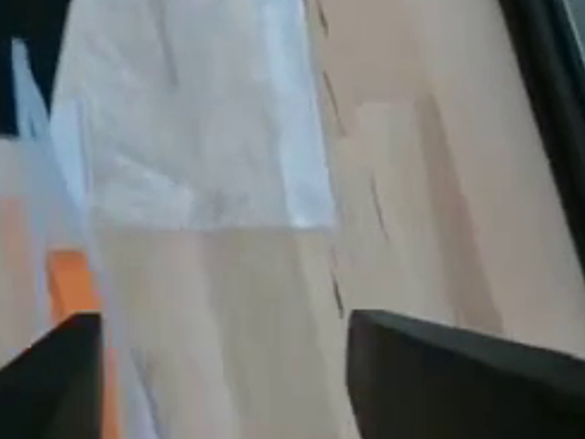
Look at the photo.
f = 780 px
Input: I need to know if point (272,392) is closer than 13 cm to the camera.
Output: No.
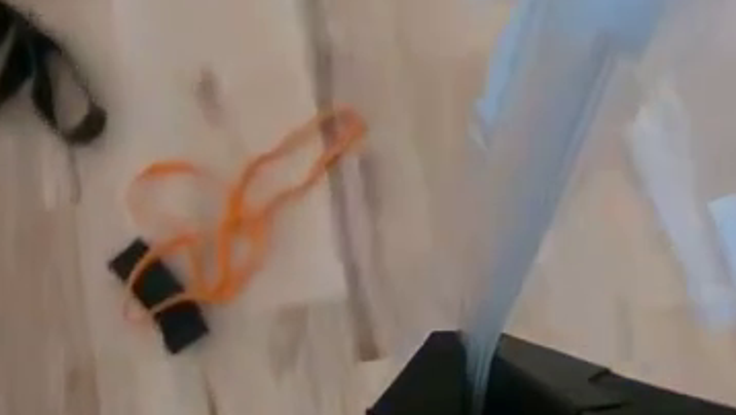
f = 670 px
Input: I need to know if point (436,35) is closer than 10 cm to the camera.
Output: No.
